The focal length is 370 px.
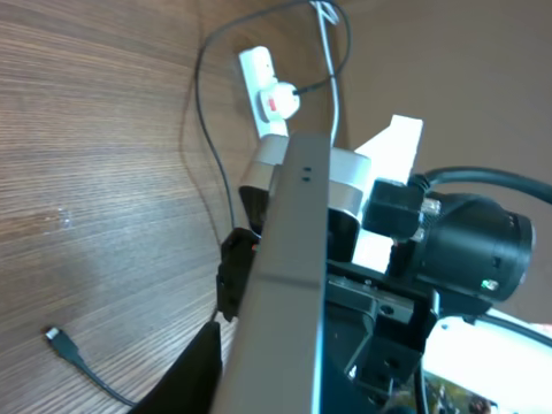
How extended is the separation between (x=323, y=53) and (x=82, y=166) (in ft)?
2.097

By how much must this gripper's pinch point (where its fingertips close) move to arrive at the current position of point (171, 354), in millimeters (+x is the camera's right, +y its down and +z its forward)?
(-103, 119, 285)

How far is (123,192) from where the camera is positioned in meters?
0.341

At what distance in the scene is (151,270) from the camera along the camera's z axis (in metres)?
0.363

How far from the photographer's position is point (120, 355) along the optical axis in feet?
1.072

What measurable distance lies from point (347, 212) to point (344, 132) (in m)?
0.804

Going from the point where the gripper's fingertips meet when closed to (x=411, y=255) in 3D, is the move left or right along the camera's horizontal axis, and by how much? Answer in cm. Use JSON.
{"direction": "right", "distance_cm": 8.2}

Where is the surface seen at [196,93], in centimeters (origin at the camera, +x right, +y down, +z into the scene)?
(-9.4, -13.4, 43.7)

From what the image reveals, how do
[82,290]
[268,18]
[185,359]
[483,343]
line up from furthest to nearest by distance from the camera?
[268,18] → [82,290] → [483,343] → [185,359]

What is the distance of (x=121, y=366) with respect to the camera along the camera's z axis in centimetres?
32.6

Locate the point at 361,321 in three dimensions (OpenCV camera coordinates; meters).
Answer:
(0.033, 0.045, 0.147)

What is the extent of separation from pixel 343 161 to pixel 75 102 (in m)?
0.273

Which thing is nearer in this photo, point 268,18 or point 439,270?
point 439,270

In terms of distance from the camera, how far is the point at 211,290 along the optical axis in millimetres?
439

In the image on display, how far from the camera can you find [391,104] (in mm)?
863

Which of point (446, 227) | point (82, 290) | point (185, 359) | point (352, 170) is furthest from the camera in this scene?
point (82, 290)

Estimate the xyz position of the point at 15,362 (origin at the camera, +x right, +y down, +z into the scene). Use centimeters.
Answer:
(-18.3, 11.0, 25.3)

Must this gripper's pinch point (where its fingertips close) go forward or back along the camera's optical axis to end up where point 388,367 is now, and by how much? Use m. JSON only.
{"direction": "forward", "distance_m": 0.081}

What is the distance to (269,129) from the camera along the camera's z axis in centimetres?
55.3

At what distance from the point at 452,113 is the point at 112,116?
2.341ft

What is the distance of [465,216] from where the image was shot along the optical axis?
0.690 feet

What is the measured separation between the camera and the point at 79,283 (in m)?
0.298

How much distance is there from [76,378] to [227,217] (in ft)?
0.796

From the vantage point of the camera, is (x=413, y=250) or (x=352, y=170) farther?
(x=413, y=250)

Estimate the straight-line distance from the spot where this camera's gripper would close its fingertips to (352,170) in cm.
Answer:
6.0

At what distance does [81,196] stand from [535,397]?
363mm

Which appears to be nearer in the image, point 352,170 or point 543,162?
point 352,170
